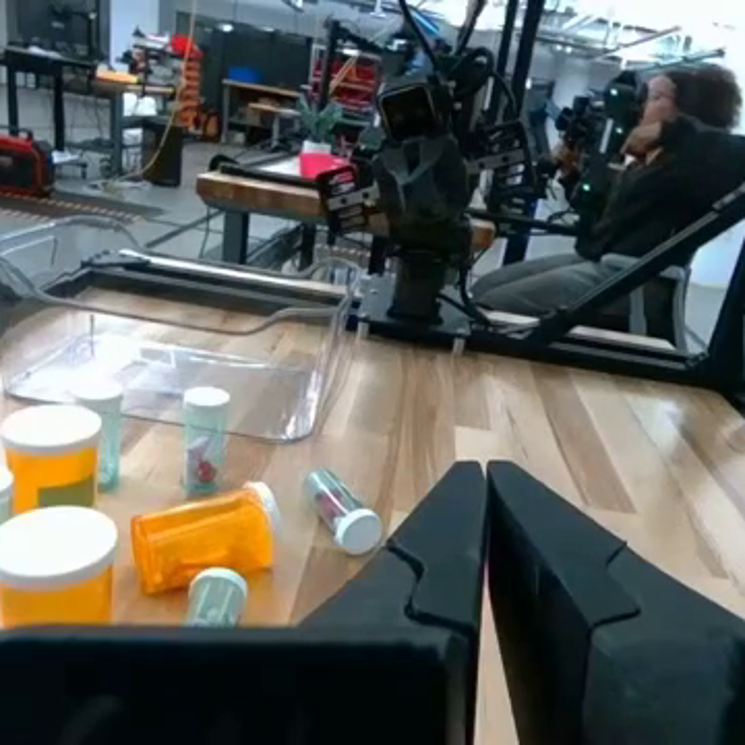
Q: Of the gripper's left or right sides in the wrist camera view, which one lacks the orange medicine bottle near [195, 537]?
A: right
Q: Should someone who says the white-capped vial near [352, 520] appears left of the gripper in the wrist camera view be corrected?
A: no
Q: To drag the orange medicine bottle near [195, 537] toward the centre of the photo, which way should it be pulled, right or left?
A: right
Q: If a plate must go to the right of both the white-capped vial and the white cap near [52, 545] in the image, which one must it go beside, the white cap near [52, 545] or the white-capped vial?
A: the white-capped vial
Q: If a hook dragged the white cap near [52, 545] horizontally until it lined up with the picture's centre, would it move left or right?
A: right
